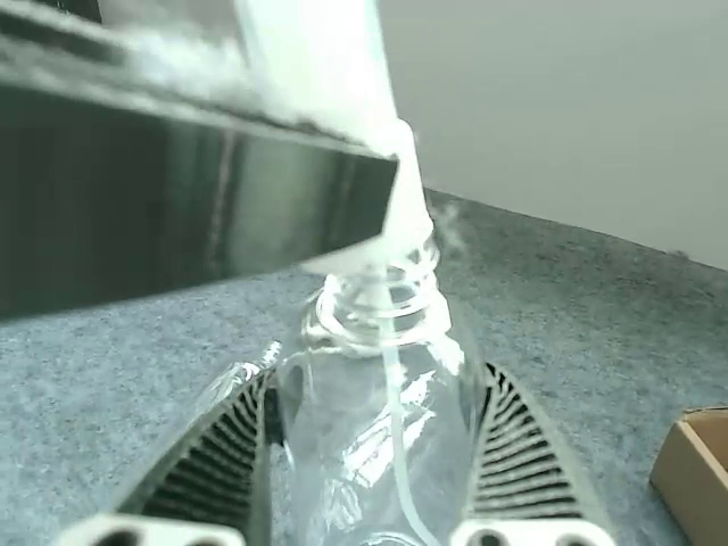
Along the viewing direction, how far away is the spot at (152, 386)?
28.2 cm
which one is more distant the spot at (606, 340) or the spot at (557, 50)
The spot at (557, 50)
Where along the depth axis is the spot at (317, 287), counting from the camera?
36.4 cm
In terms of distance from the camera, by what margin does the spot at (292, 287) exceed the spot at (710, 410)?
13.4 cm
